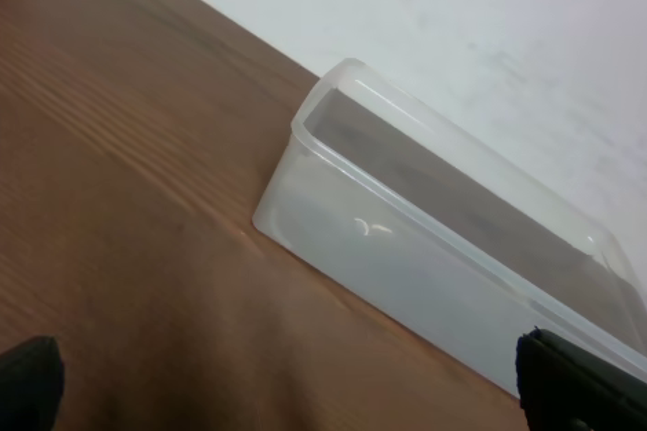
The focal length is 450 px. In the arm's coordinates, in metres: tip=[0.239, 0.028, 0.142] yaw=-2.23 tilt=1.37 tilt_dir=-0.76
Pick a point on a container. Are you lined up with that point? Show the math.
Container: pixel (398, 204)
Spot straight below the gripper: below the image
Gap right in the image: about 0.094 m
Gap up in the image: about 0.161 m
Image right, in the arm's axes = (cos(yaw), sin(yaw)) = (cos(-2.23), sin(-2.23)) = (-0.612, -0.790)
Image up, in the arm's axes = (-sin(yaw), cos(yaw)) = (0.790, -0.612)
Move = gap right * image right + gap up * image up = 0.094 * (-0.612, -0.790) + 0.161 * (0.790, -0.612) = (0.070, -0.173) m
New position = tip + move = (0.239, 0.028) + (0.070, -0.173) = (0.309, -0.145) m
Length of the move = sqrt(0.070^2 + (-0.173)^2) = 0.187 m
Lined up (within 0.02 m)? 0.187 >= 0.02, so no
